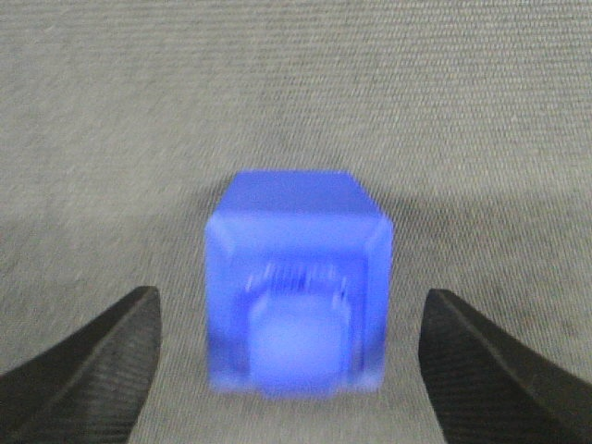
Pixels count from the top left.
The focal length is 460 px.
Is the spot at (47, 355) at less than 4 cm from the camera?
No.
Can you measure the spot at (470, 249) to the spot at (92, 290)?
About 15.7 cm.
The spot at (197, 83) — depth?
About 17.5 cm.
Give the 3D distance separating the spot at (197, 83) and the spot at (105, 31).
About 3.8 cm.
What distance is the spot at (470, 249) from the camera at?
About 19.0 cm.
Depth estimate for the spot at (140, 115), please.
About 17.7 cm.
